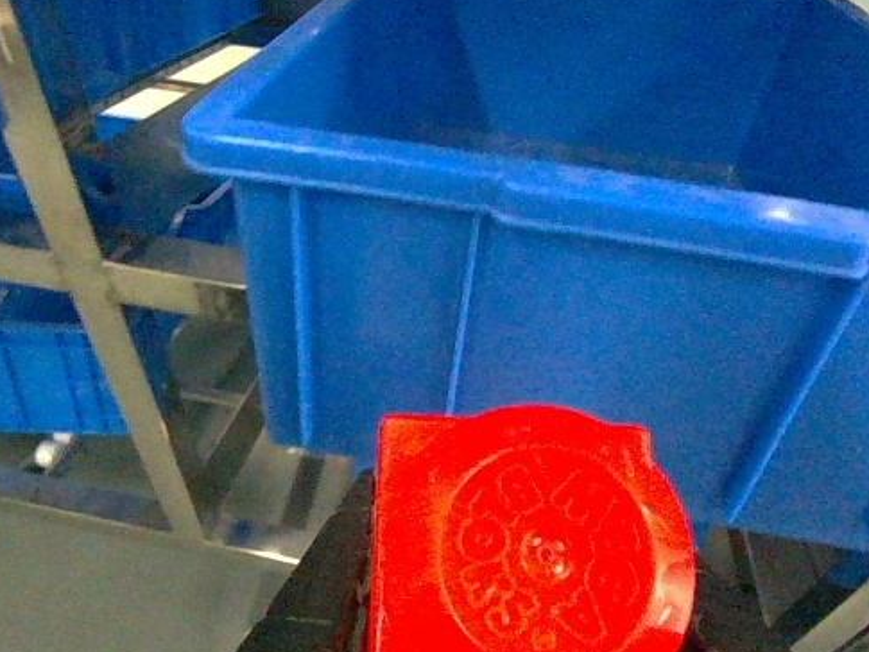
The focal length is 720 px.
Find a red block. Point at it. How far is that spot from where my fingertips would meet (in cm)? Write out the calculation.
Where the fingertips would meet: at (492, 494), depth: about 10.1 cm
Red block: at (529, 566), depth: about 7.1 cm
Forward = object depth - fingertip depth = 7.1 - 10.1 = -3.0 cm
Right of the fingertips: about 0.1 cm
Down from the fingertips: about 0.0 cm
Distance = sqrt(forward^2 + right^2 + down^2) = sqrt((-3.0)^2 + 0.1^2 + 0.0^2) = 3.0 cm
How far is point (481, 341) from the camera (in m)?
0.282
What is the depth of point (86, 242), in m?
0.481
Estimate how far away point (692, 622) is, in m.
0.069
